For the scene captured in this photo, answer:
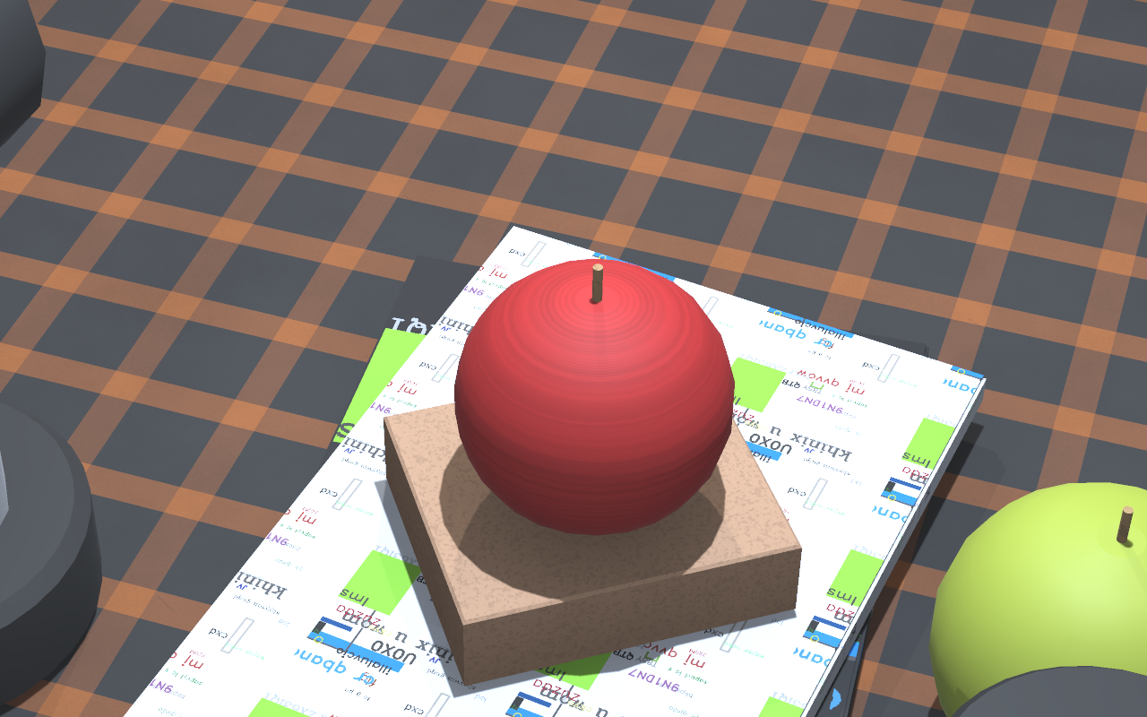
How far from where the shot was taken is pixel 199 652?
656 millimetres

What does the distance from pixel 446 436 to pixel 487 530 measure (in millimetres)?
36

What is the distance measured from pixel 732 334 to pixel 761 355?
0.012m

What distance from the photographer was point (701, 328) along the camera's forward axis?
629mm

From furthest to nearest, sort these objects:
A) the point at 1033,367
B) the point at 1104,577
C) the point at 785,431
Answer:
the point at 1033,367
the point at 785,431
the point at 1104,577

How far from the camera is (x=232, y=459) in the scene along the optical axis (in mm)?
738

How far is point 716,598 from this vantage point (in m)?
0.655

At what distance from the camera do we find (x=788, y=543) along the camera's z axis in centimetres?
65.3

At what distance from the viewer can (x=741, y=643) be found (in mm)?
660

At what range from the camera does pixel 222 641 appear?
2.160 feet

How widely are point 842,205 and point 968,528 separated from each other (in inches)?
5.82

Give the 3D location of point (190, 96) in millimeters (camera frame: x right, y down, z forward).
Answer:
(-131, -90, 868)

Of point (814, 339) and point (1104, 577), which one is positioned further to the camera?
point (814, 339)

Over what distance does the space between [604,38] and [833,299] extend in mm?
156

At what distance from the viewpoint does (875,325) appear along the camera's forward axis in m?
0.785

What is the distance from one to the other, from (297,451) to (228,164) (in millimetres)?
140

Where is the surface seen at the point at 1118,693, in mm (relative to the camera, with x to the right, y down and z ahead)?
(109, 67, 507)

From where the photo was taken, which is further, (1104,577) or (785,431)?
(785,431)

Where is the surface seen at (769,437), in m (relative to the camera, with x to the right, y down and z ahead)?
(0.055, 0.022, 0.718)

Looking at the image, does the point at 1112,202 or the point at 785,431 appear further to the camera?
the point at 1112,202

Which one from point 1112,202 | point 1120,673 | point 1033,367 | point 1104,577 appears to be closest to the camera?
point 1120,673

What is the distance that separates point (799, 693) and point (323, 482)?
0.482ft

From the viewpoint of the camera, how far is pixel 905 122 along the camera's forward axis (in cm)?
86.3
